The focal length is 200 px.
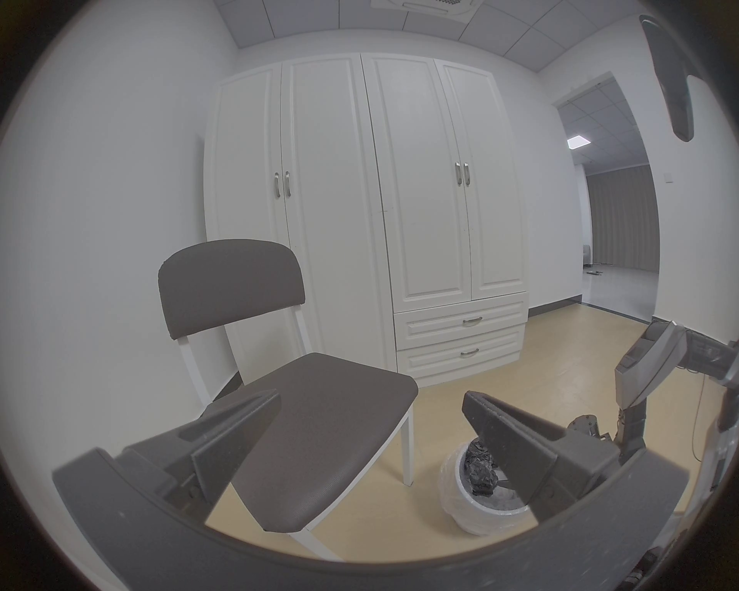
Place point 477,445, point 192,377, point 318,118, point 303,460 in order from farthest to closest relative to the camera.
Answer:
1. point 318,118
2. point 477,445
3. point 192,377
4. point 303,460

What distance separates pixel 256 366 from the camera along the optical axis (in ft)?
2.85

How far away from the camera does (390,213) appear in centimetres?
79.6

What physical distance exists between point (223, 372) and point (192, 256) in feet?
3.10

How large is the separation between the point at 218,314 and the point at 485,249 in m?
1.07

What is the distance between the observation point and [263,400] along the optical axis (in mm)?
78

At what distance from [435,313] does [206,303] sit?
85.8cm

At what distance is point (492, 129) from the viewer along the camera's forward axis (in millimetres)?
737

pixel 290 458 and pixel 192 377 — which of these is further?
pixel 192 377

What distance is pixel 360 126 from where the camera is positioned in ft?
2.29

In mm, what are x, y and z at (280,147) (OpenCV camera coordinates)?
(-380, -636, 684)

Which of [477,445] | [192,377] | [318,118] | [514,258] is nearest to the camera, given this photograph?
[192,377]

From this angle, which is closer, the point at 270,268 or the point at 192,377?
the point at 192,377

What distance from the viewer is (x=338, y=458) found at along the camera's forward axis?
240 mm

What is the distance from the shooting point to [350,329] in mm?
881

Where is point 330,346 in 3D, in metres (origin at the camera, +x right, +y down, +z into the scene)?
(-0.175, 0.230, 0.888)

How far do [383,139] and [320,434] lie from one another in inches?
40.09

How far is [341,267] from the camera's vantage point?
0.82m

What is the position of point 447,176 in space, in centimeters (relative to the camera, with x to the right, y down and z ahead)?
(35.6, -54.6, 78.3)

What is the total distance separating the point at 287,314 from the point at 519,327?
4.078 feet

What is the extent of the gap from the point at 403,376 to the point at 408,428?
5.58 inches

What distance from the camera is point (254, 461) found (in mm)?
224

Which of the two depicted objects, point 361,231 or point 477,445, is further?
point 361,231
